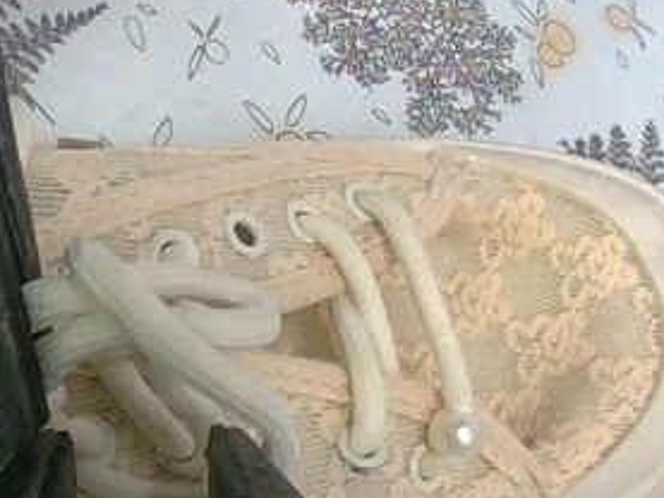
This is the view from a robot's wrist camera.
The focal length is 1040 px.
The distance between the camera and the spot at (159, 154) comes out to 174 millimetres.
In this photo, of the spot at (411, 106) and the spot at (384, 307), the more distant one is the spot at (411, 106).
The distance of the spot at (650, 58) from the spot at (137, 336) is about 227 millimetres.
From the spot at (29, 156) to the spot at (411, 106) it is 143 millimetres.
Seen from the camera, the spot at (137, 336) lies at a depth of 145 millimetres.
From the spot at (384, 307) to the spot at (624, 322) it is 57 millimetres.
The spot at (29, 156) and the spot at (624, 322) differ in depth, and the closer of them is the spot at (29, 156).
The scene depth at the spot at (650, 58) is 326 millimetres.
